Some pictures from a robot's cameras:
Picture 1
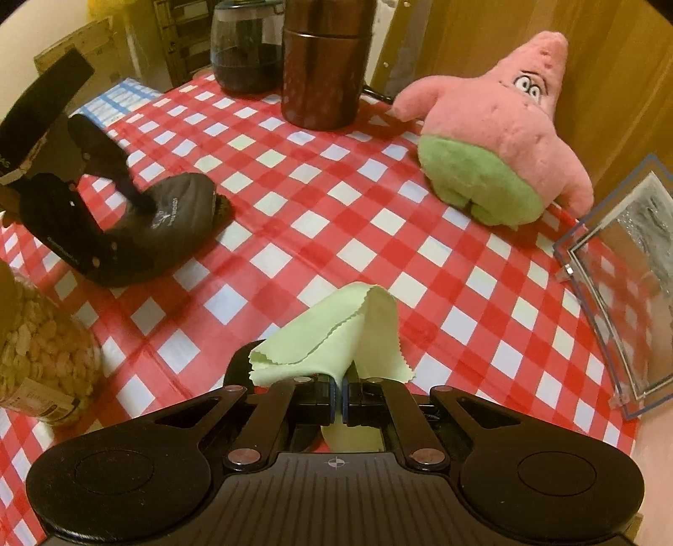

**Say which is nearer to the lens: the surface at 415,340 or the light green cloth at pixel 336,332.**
The light green cloth at pixel 336,332

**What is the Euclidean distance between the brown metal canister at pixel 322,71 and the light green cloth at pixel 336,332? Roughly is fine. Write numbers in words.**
Thirty-three centimetres

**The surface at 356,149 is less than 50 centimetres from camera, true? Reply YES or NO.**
YES

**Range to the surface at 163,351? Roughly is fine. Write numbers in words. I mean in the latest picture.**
Twenty-two centimetres

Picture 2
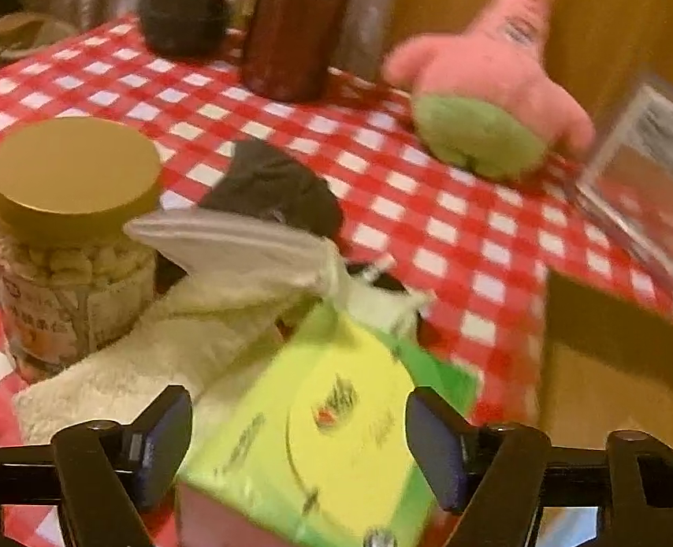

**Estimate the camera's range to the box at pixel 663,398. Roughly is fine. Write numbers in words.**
Forty-three centimetres

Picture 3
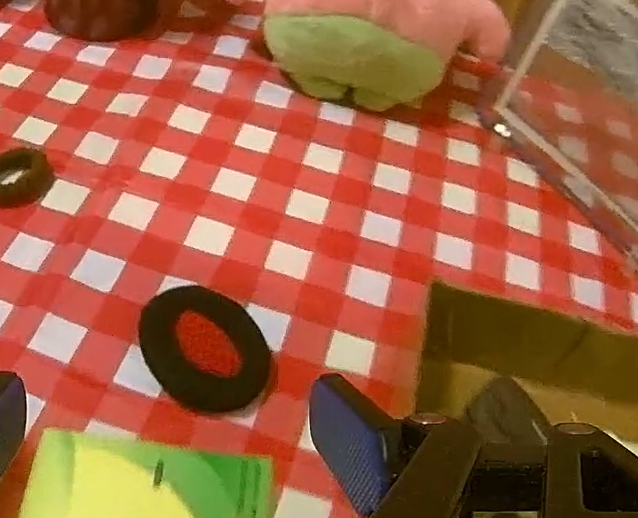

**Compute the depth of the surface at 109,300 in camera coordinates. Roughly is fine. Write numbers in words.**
Forty centimetres

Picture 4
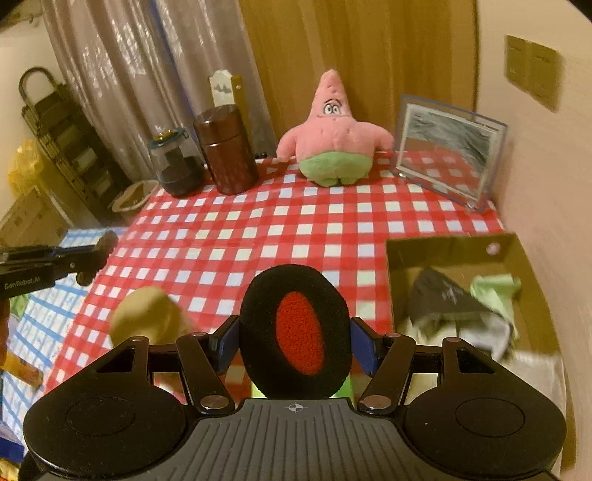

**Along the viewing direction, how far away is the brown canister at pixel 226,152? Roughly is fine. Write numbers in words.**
Fifty-six centimetres

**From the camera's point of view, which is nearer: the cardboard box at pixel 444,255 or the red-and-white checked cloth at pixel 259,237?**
The cardboard box

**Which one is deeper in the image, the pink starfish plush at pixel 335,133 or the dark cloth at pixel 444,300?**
The pink starfish plush

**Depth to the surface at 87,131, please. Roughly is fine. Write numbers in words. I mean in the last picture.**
One hundred sixty-three centimetres

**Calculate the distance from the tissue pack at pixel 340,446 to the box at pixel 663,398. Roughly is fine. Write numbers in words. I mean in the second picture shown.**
Thirty-three centimetres

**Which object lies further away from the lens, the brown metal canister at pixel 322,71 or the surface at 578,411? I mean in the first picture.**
The brown metal canister at pixel 322,71

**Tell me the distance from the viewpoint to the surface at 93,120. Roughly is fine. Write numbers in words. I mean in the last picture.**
One hundred fifty-eight centimetres

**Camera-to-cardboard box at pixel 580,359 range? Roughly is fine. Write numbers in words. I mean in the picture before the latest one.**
Thirty-nine centimetres

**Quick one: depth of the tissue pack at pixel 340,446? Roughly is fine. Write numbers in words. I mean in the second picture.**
Twenty-four centimetres

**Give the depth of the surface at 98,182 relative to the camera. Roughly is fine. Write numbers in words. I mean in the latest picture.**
One hundred eighty-three centimetres

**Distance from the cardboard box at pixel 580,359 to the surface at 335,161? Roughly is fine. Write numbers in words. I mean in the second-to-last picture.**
Twenty-four centimetres

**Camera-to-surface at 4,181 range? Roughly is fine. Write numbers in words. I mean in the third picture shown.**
Forty-five centimetres

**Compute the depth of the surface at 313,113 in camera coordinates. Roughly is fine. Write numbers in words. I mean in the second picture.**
Sixty-six centimetres

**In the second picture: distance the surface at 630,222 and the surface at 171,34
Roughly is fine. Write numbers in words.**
Fifty-eight centimetres

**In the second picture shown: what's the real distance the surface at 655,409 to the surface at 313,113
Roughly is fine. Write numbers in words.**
Forty-eight centimetres

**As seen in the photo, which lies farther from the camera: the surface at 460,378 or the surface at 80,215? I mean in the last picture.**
The surface at 80,215

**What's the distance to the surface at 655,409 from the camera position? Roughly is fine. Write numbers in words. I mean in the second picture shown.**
Forty-two centimetres

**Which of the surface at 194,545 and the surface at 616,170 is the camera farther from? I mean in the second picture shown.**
The surface at 616,170

